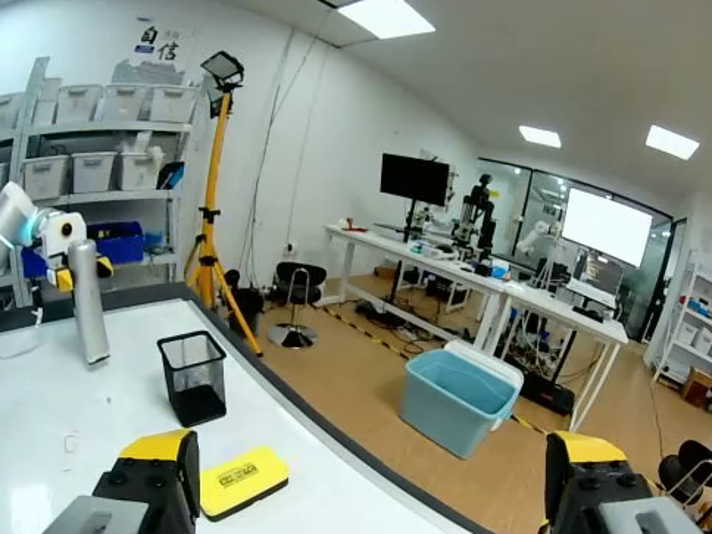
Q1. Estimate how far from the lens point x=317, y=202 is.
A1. 10.4 feet

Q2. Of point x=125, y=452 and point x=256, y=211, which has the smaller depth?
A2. point x=125, y=452

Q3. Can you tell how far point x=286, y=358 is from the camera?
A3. 6.3 feet

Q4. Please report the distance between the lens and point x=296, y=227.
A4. 10.1 feet

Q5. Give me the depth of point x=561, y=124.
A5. 10.2 feet

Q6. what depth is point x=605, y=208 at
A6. 4.9 feet

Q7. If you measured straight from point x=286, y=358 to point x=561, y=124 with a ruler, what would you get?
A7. 13.7 feet

